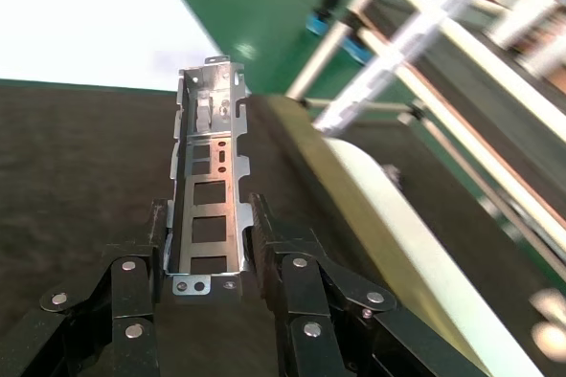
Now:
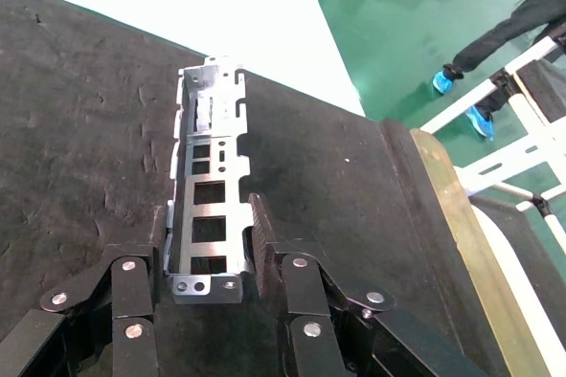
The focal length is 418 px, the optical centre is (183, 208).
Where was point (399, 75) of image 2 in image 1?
[277, 28]
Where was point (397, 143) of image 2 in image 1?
[261, 112]
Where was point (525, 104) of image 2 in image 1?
[370, 34]
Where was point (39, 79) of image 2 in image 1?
out of view
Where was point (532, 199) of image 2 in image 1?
[411, 111]
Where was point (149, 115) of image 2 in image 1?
[49, 154]
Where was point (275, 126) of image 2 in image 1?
[156, 130]
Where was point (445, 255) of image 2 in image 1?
[314, 191]
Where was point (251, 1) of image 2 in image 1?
[115, 10]
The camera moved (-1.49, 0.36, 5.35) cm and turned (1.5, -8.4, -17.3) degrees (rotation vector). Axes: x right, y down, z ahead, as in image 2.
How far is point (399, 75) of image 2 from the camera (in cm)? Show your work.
In image 1: (277, 28)
Lens distortion: small
Corrected for the turn = (277, 28) rotated by (-1.5, 8.4, 17.3) degrees = (393, 78)
Shift in x = 393 - 399 = -6 px, too small to triangulate
Estimated depth: about 256.0 cm
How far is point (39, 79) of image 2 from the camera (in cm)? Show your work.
In image 1: out of view, so can't triangulate
Estimated depth: about 19.1 cm
